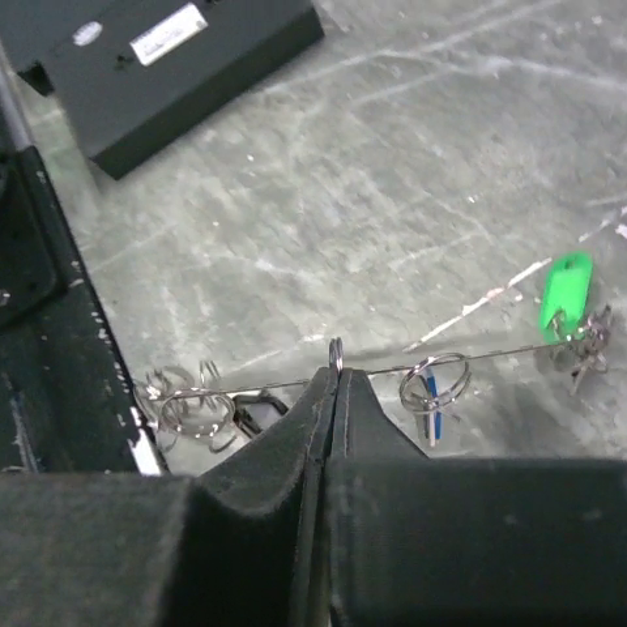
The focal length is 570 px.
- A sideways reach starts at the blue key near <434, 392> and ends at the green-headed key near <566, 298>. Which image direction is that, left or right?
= right
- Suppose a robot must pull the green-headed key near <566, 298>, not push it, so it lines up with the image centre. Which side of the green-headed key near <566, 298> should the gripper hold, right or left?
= left
